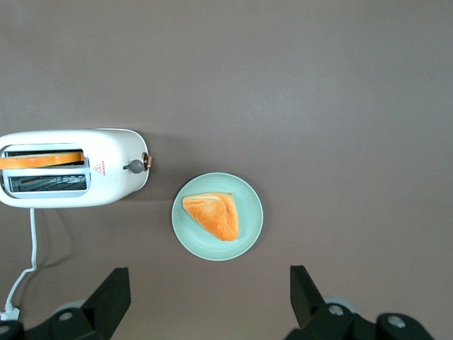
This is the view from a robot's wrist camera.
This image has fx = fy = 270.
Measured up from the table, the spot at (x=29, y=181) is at 13 cm.
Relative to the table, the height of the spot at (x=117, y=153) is 15 cm.
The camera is 60 cm above the table.
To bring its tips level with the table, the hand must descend 45 cm.
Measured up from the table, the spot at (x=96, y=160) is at 16 cm.
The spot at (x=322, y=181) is 0 cm above the table.
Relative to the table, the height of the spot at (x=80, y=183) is 15 cm.
